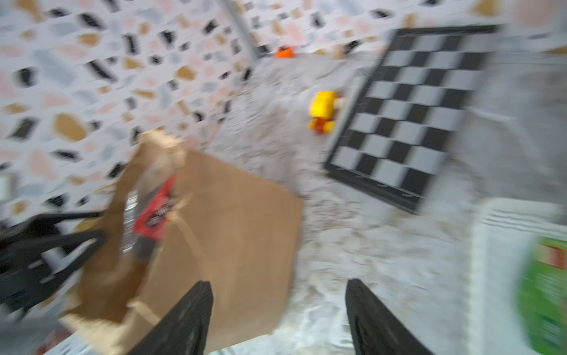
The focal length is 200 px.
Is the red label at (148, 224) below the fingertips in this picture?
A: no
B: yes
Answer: A
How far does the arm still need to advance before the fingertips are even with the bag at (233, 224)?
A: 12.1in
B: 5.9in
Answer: B
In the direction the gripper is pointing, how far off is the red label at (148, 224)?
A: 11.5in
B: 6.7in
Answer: B
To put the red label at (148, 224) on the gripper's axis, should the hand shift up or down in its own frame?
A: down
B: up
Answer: A
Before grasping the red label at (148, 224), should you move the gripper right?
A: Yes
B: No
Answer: B
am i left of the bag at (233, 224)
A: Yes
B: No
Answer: B
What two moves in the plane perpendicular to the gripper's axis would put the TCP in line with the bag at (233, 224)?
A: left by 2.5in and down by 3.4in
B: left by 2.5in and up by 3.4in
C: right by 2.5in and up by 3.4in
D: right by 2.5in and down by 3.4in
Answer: A
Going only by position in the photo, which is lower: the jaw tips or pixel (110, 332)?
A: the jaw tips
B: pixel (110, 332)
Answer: B
